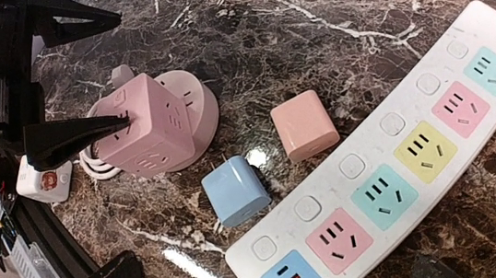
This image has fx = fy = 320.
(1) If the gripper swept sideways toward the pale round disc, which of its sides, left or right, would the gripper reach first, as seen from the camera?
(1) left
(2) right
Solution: (2) right
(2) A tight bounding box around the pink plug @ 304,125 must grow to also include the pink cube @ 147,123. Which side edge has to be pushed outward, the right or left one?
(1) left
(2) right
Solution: (1) left
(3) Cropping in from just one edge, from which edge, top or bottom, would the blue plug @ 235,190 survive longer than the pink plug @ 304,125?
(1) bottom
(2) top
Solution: (2) top
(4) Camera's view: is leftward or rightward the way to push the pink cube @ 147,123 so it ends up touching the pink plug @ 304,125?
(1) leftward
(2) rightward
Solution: (2) rightward
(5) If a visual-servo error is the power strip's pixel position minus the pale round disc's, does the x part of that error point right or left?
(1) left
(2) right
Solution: (2) right
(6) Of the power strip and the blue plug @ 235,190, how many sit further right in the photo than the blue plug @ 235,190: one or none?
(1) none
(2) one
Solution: (2) one
